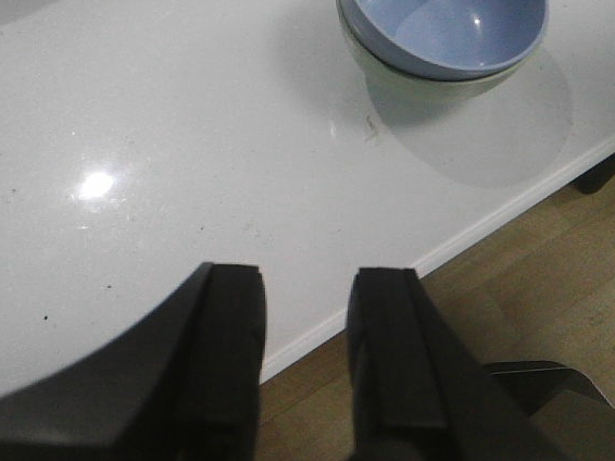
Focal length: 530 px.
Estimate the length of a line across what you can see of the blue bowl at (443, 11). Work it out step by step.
Real size ~ 12.6 cm
Edge pixels: (343, 11), (547, 11)
Apparent size = 547 - 343 = 204 px
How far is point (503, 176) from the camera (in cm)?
34.8
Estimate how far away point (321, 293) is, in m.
0.315
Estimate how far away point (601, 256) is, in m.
1.127
